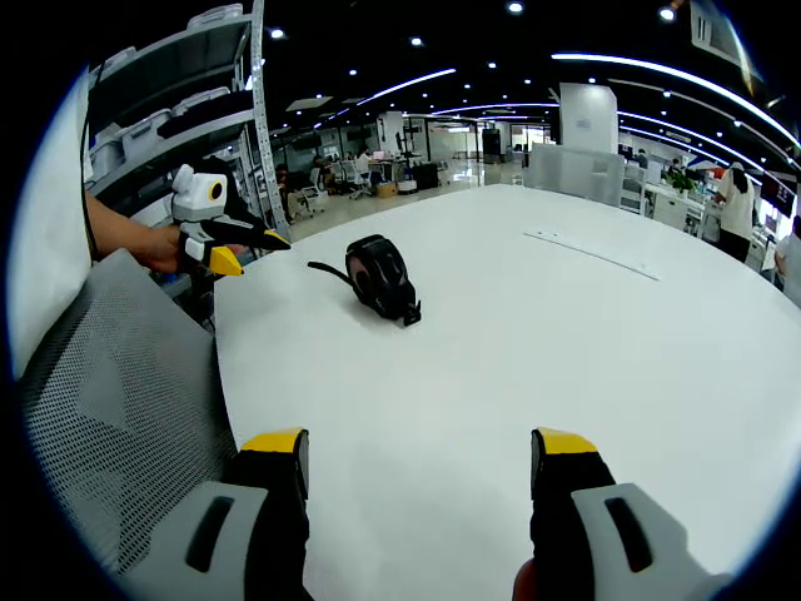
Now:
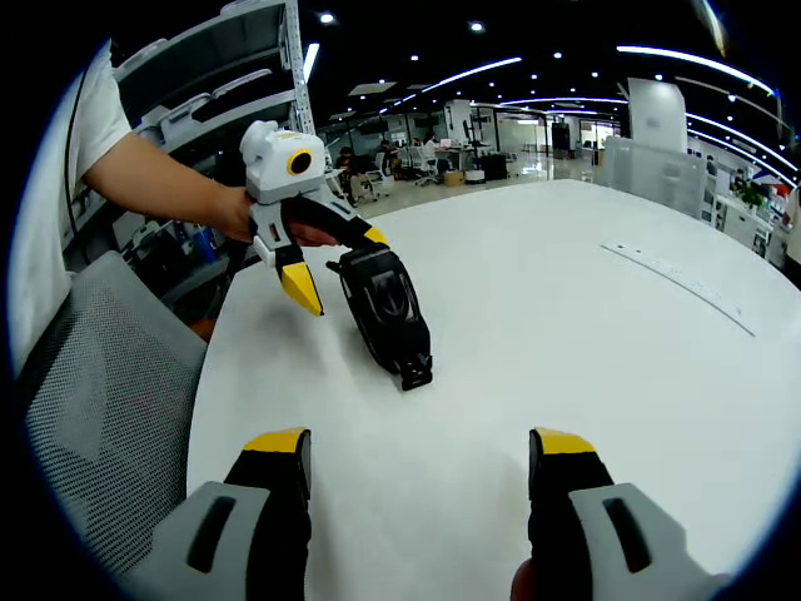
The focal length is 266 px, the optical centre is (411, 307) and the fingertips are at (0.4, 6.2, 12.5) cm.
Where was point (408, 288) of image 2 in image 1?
[401, 262]
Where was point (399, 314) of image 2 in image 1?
[397, 278]
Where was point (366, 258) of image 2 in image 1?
[372, 243]
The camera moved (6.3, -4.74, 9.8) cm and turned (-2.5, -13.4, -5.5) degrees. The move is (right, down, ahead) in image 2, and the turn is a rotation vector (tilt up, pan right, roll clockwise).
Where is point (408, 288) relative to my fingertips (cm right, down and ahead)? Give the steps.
In image 1: (401, 262)
Lens distortion: small
Corrected for the turn = (401, 262) rotated by (2.5, 13.4, 5.5) degrees = (469, 251)
Shift in x = 469 − 408 = 61 px
Pixels from centre = 469 − 411 = 58 px
Depth = (focal length × move right − pixels from centre × move ahead) ÷ shift = (266 × 6.3 − 58 × 9.8) ÷ 61 = (1675.8 − 568.4) ÷ 61 = 1107.4 ÷ 61 = 18.2 cm
Right of the camera = (x − centre x) × depth ÷ focal length = (408 − 411) × 18.2 ÷ 266 = -0.2 cm
Down from the camera = (y − centre y) × depth ÷ focal length = (288 − 307) × 18.2 ÷ 266 = -1.3 cm
From the fingertips = (right, down, depth) − fingertips = (-0.2, -1.3, 18.2) − (0.4, 6.2, 12.5) = (-0.6, -7.5, 5.7) cm
Between the fingers? no
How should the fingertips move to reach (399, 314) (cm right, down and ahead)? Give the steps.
In image 1: (397, 278)
Lens distortion: small
Corrected for the turn = (397, 278) rotated by (2.5, 13.4, 5.5) degrees = (463, 267)
Shift in x = 463 − 399 = 64 px
Pixels from centre = 463 − 411 = 52 px
Depth = (focal length × move right − pixels from centre × move ahead) ÷ shift = (266 × 6.3 − 52 × 9.8) ÷ 64 = (1675.8 − 509.6) ÷ 64 = 1166.2 ÷ 64 = 18.2 cm
Right of the camera = (x − centre x) × depth ÷ focal length = (399 − 411) × 18.2 ÷ 266 = -0.8 cm
Down from the camera = (y − centre y) × depth ÷ focal length = (314 − 307) × 18.2 ÷ 266 = 0.5 cm
From the fingertips = (right, down, depth) − fingertips = (-0.8, 0.5, 18.2) − (0.4, 6.2, 12.5) = (-1.2, -5.7, 5.7) cm
Between the fingers? no
